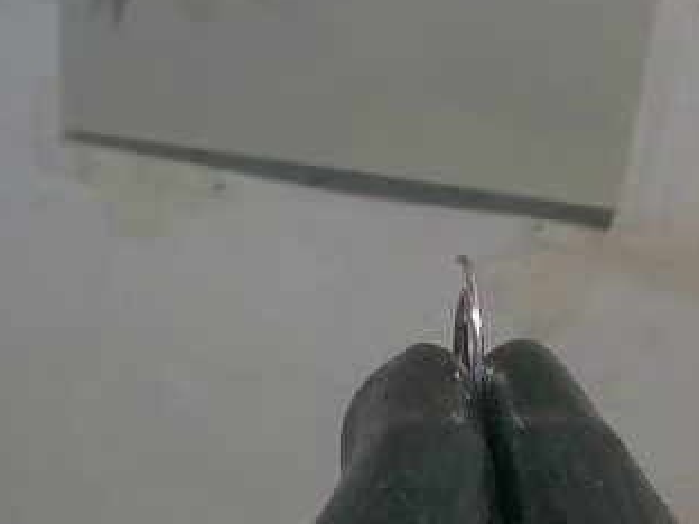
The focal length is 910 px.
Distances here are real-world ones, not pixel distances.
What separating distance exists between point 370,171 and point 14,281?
207mm

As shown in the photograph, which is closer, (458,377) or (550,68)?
(458,377)

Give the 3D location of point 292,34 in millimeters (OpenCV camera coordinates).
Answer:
(-25, -102, 422)

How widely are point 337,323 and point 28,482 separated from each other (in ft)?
0.712

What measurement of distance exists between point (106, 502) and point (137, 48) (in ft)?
0.831

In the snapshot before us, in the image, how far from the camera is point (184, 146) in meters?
0.450

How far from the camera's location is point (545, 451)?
0.236 feet

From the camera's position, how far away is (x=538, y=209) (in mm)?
417

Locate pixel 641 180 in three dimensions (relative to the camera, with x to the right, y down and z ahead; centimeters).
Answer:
(13.1, -3.6, 40.4)

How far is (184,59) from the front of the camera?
438mm

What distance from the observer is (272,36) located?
425 mm

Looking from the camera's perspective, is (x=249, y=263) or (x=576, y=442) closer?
(x=576, y=442)

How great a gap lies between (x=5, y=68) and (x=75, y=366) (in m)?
0.158

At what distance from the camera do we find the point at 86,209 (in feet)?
1.551

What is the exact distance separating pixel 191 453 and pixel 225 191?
0.488 ft

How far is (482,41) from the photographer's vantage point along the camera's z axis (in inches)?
15.83

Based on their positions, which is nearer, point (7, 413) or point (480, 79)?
point (480, 79)

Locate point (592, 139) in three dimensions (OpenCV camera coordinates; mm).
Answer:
(108, -54, 404)

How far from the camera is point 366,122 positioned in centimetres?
42.4

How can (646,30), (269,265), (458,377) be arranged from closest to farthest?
1. (458,377)
2. (646,30)
3. (269,265)

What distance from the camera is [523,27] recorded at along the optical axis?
0.397 metres

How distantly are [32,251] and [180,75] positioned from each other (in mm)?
129

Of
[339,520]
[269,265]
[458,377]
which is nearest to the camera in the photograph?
[339,520]
